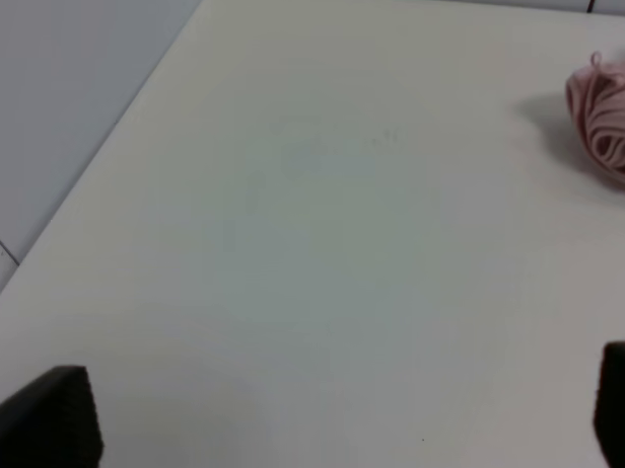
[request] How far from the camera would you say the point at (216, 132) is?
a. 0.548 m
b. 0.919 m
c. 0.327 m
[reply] a
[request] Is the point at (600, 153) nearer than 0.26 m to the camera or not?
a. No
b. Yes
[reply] a
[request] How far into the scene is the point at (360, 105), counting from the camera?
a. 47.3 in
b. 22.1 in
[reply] b
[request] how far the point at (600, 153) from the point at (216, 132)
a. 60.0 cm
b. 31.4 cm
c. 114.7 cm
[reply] b
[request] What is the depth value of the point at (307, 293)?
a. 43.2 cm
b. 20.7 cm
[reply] a
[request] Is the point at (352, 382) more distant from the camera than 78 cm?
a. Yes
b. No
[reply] b
